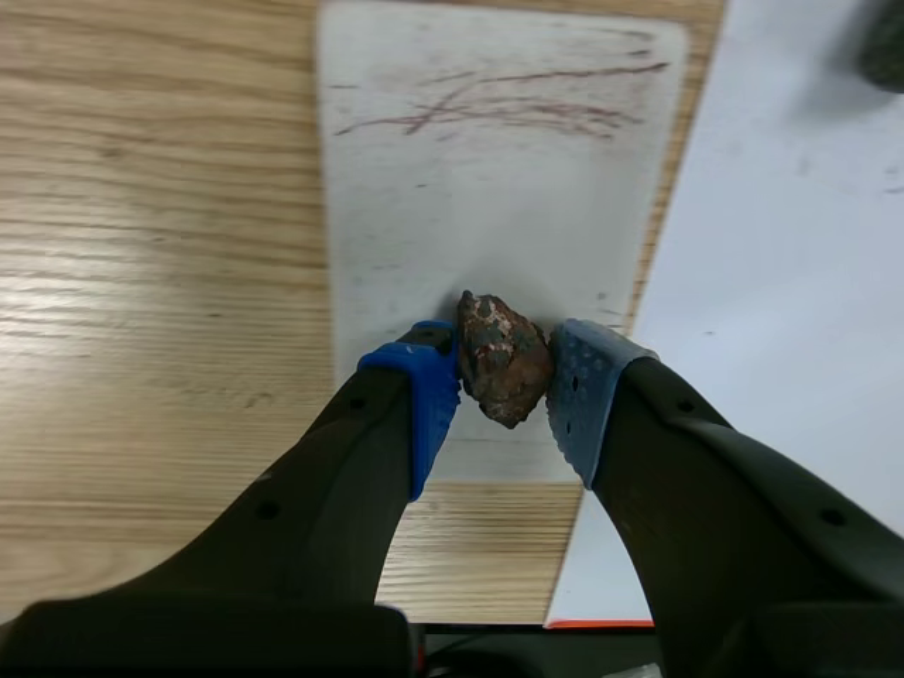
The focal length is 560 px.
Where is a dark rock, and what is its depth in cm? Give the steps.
Location: (506, 367)
Edges: (458, 331), (543, 394)
Apparent size = sqrt((543 - 458)**2 + (394 - 331)**2) = 106 px
Real size ~ 2.6 cm
Distance = focal length * real size / apparent size = 560 * 2.6 / 106 = 13.7 cm
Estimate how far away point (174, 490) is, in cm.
15.2
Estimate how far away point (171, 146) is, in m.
0.106
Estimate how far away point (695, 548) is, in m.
0.089
